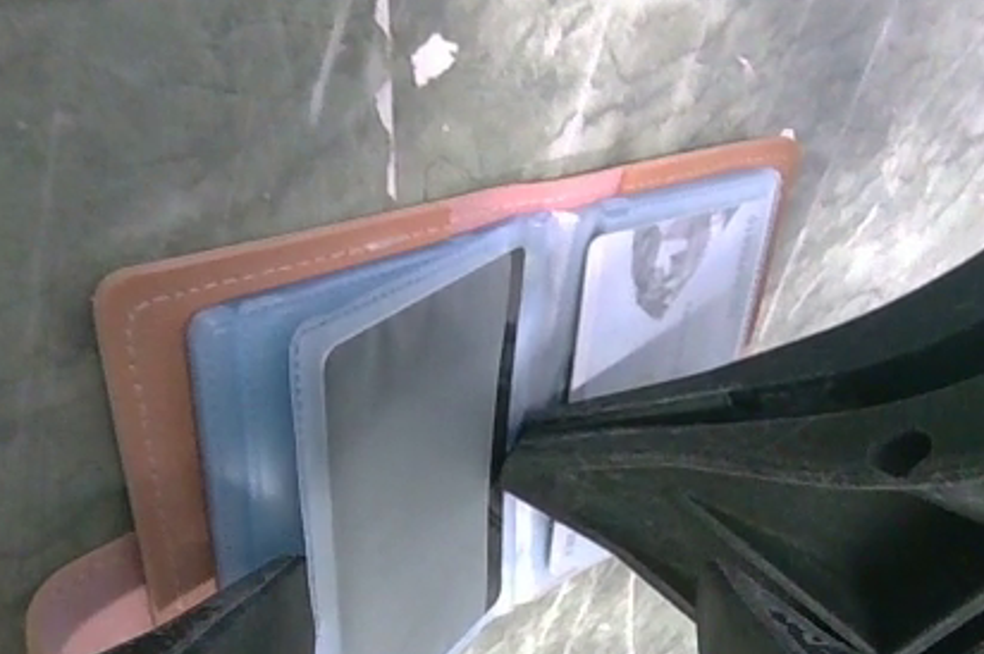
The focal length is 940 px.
How far ahead along the tool axis is the grey credit card at 414,461 from the TCP, in millimetres? A rough figure will do.
26
Is it a move to the right to line the TCP up with the grey credit card at 414,461? Return a boolean.
False
Forward gap along the gripper's pointing direction between gripper tips and the tan-brown card holder at 163,318, in millimetres? A rough figure will do.
17
Am I to the right of the tan-brown card holder at 163,318, meaning I should slide left? Return a boolean.
True
